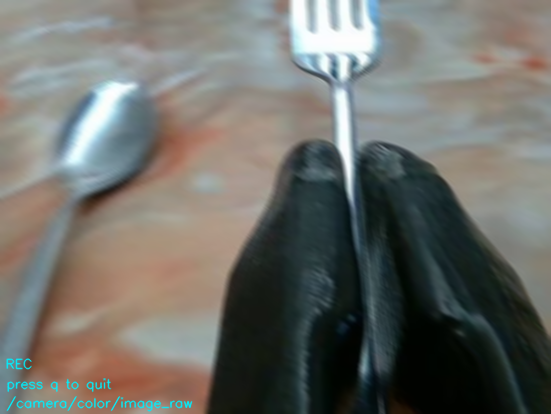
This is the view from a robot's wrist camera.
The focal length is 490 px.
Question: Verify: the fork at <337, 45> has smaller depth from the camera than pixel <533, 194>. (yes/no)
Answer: Yes

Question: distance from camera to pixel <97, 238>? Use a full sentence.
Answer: The camera is separated from pixel <97, 238> by 169 millimeters.

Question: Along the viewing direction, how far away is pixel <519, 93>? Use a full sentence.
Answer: The distance between the lens and pixel <519, 93> is 215 millimeters.

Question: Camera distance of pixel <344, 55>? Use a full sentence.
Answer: From where the picture was taken, pixel <344, 55> is about 122 millimeters away.

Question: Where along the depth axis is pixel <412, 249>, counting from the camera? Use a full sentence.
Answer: From where the picture was taken, pixel <412, 249> is about 66 millimeters away.

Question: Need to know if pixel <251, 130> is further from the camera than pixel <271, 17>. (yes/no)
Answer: No

